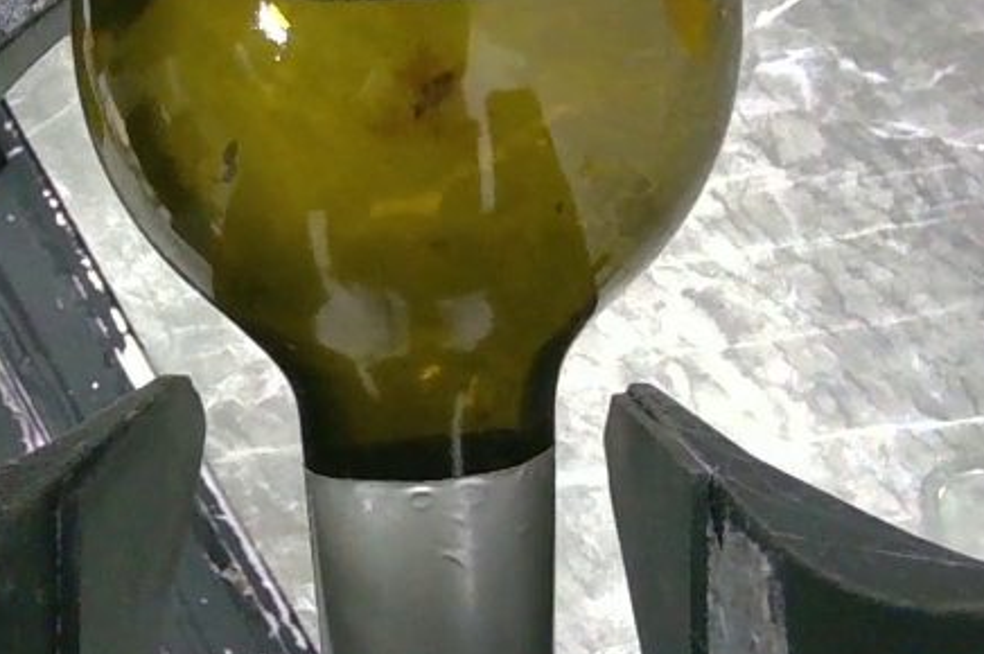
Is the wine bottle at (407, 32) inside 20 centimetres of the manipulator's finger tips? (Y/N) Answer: Y
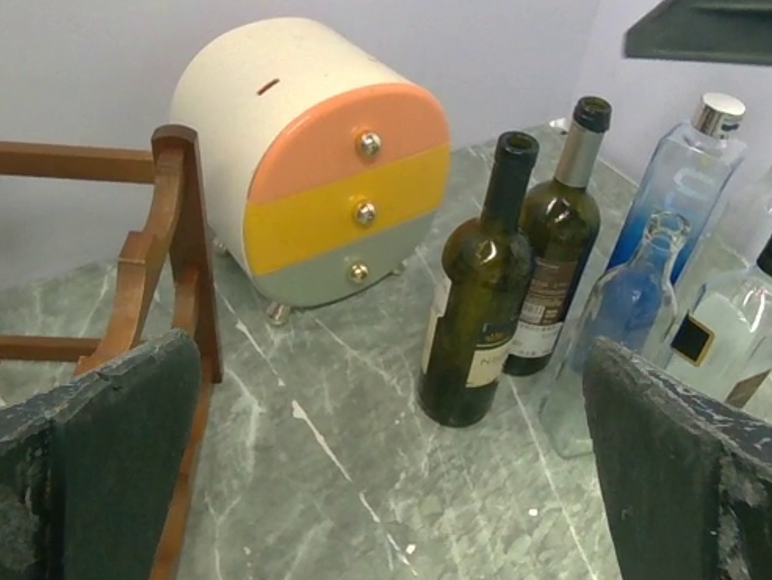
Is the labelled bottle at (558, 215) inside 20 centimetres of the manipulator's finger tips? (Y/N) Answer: N
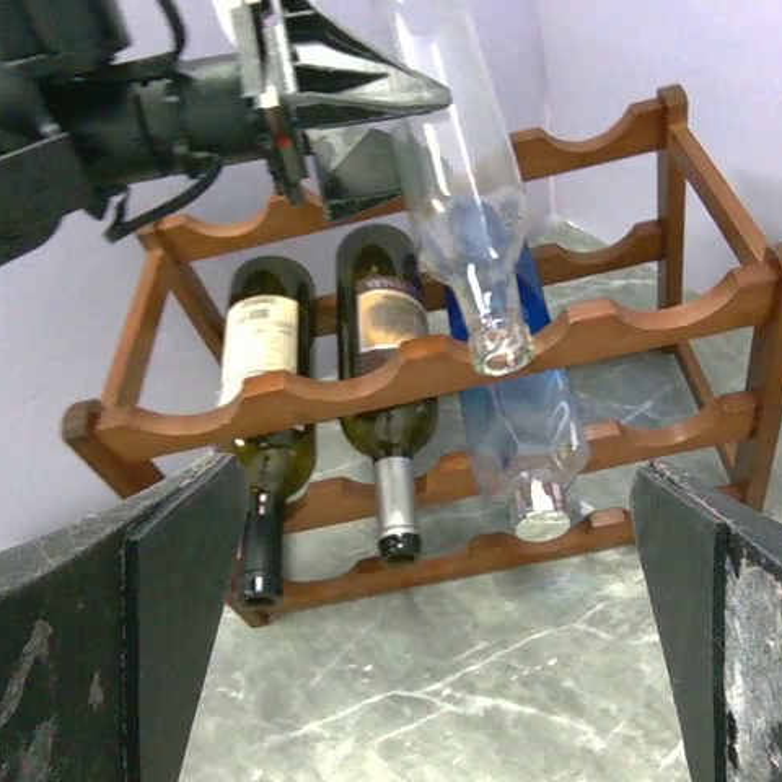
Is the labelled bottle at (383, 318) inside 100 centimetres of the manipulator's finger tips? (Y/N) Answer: Y
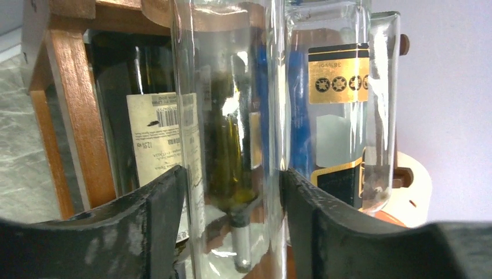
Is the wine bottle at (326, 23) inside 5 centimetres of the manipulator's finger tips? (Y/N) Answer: N
